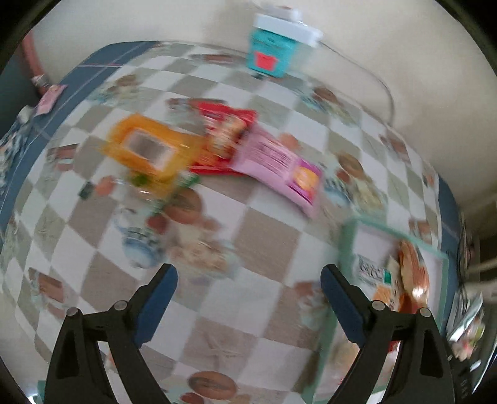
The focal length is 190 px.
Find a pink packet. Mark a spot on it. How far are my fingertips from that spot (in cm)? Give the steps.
Where the fingertips would meet: at (247, 263), depth ≈ 13.1 cm
Pink packet: at (276, 165), depth ≈ 17.6 cm
Ahead = object depth − fingertip depth = 17.6 − 13.1 = 4.5 cm
Right of the fingertips ≈ 2.8 cm
Down from the fingertips ≈ -8.1 cm
Straight-line distance = √(ahead² + right² + down²) = √(4.5² + 2.8² + (-8.1)²) = 9.7 cm
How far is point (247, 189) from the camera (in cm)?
20.8
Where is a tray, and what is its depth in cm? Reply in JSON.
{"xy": [345, 249], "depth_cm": 19.2}
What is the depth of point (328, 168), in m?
0.238
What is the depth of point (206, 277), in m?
0.173
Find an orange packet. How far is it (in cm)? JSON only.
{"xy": [146, 149], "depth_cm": 14.0}
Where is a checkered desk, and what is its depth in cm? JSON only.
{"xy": [267, 245], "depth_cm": 19.2}
